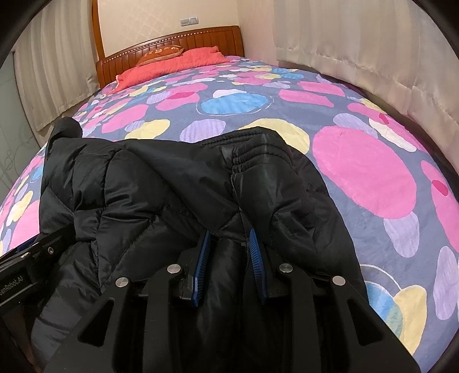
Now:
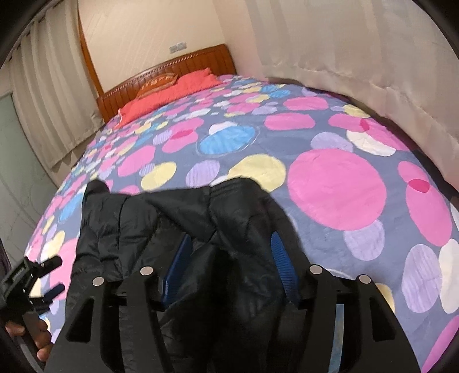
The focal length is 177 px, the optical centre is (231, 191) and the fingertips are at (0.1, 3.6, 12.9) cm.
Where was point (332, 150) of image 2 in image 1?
[357, 131]
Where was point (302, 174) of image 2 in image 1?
[329, 147]
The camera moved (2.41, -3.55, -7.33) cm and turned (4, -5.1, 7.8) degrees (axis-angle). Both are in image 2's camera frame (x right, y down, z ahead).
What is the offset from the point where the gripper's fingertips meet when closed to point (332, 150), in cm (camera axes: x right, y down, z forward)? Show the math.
Match in image 1: (357, 131)
Lens distortion: too large to triangulate
Depth by eye ≈ 28.6 cm
Right of the camera ≈ 18.8 cm
Down from the camera ≈ -7.8 cm
From the fingertips = (right, down, depth) − fingertips = (18.8, -7.8, 28.6) − (0.1, 3.6, 12.9) = (18.7, -11.4, 15.7) cm
Between the fingers? no
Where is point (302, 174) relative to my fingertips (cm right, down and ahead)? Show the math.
Match in image 1: (329, 147)
Lens distortion: too large to triangulate
Depth by eye ≈ 26.6 cm
Right of the camera ≈ 11.3 cm
Down from the camera ≈ -2.7 cm
From the fingertips = (right, down, depth) − fingertips = (11.3, -2.7, 26.6) − (0.1, 3.6, 12.9) = (11.2, -6.3, 13.7) cm
Between the fingers? no
